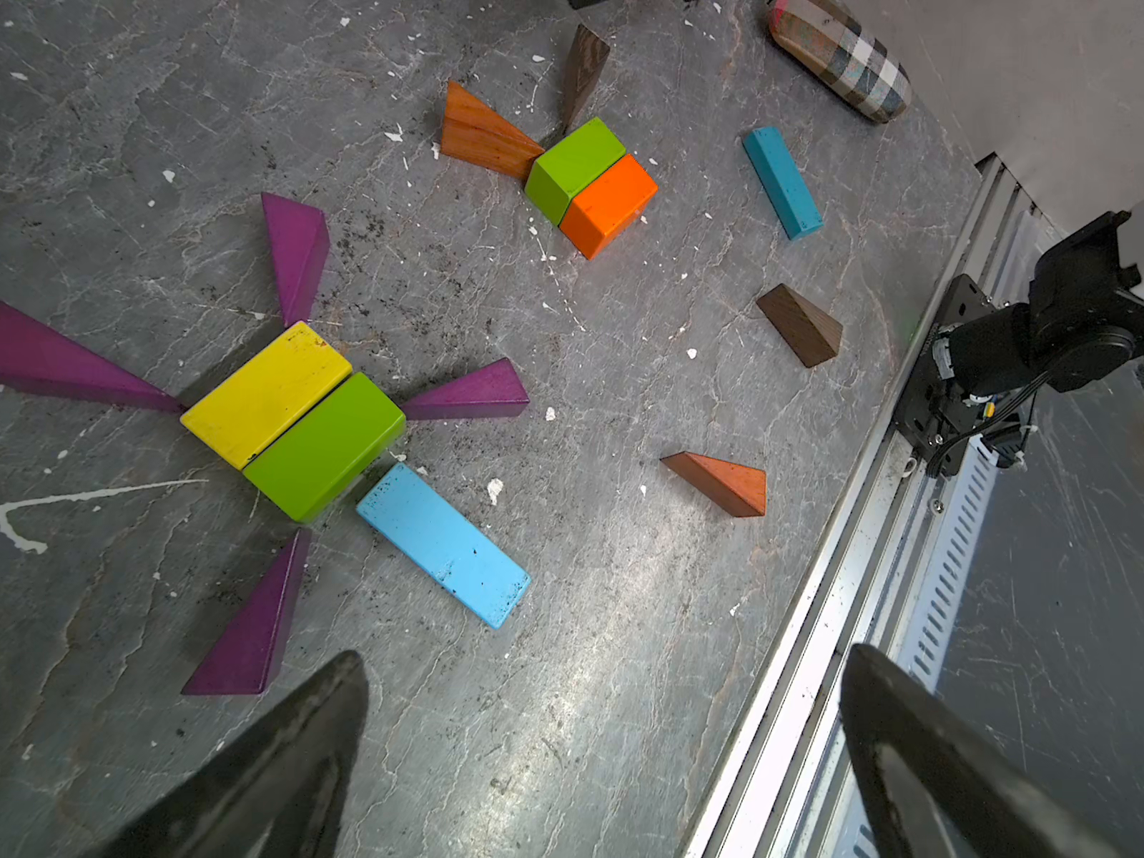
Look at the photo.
Operator: Estimate the actual length of the light-blue bar seen at 442,542.
(A) 60mm
(B) 123mm
(C) 177mm
(D) 86mm
Robot: D
Operator: The plaid pouch seen at 839,58 or the light-blue bar seen at 442,542, farther from camera?
(A) the plaid pouch
(B) the light-blue bar
Robot: A
Operator: How much is the distance from the plaid pouch seen at 839,58 to the light-blue bar seen at 442,542?
(A) 2195mm
(B) 514mm
(C) 1062mm
Robot: B
